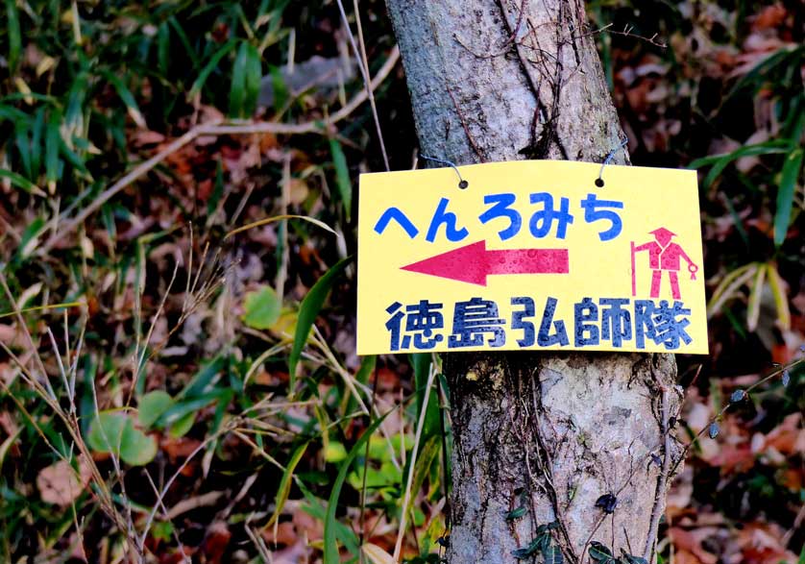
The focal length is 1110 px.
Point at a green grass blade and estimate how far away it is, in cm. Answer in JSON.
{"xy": [312, 313], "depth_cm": 113.5}
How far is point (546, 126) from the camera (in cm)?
93.9
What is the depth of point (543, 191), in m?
0.93
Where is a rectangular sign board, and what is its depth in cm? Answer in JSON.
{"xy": [530, 258], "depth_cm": 92.4}
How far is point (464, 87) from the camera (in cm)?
95.1
